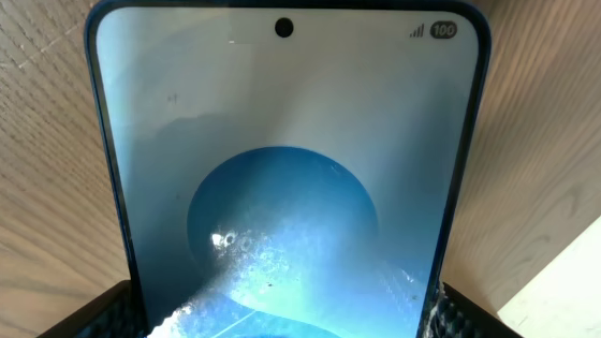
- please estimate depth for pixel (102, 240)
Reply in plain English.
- Estimated at 19.7 cm.
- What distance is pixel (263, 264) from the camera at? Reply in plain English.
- I'd say 8.2 cm.
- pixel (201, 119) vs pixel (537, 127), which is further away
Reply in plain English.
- Pixel (537, 127) sits farther back.
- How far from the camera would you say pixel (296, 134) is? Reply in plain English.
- It's 7.2 cm away.
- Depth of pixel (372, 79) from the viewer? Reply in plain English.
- Looks like 6.8 cm.
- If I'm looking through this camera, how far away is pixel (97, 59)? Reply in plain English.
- Somewhere near 6.7 cm.
